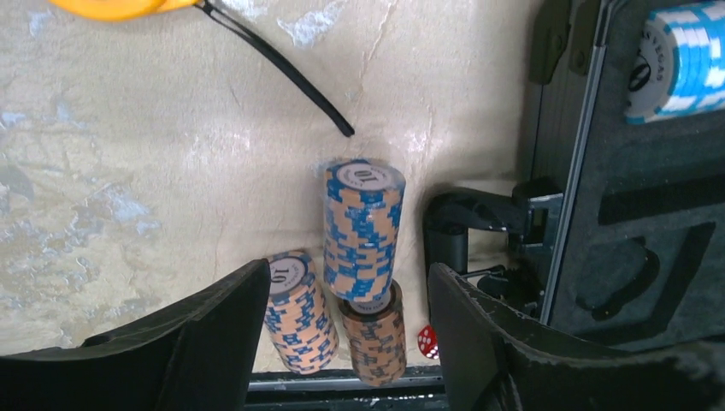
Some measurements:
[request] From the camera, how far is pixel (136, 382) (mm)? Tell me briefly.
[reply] The picture puts pixel (136, 382) at a depth of 61 millimetres.
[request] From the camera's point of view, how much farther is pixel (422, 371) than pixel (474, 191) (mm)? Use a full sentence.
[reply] From the camera, pixel (422, 371) is more distant than pixel (474, 191) by 129 millimetres.
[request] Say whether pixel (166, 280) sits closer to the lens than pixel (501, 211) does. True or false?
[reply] false
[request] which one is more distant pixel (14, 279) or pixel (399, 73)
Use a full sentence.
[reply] Between pixel (14, 279) and pixel (399, 73), the more distant from the lens is pixel (14, 279).
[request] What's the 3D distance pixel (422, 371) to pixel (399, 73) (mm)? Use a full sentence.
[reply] Taking depth into account, pixel (422, 371) and pixel (399, 73) are 253 millimetres apart.
